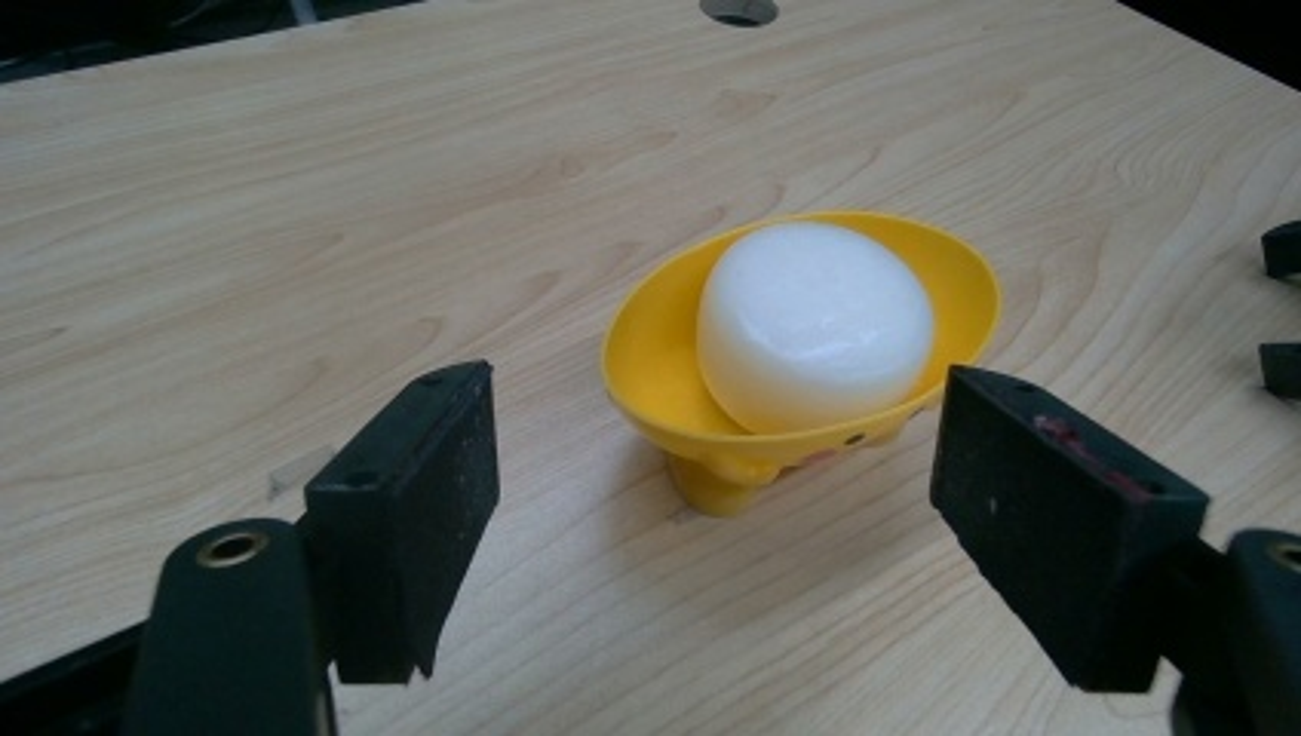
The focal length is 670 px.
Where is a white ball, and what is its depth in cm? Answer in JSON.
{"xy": [814, 329], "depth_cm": 17.5}
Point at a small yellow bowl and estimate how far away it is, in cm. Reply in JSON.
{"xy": [725, 458], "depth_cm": 17.2}
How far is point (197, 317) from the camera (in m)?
0.24
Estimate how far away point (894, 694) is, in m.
0.18
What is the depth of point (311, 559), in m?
0.07
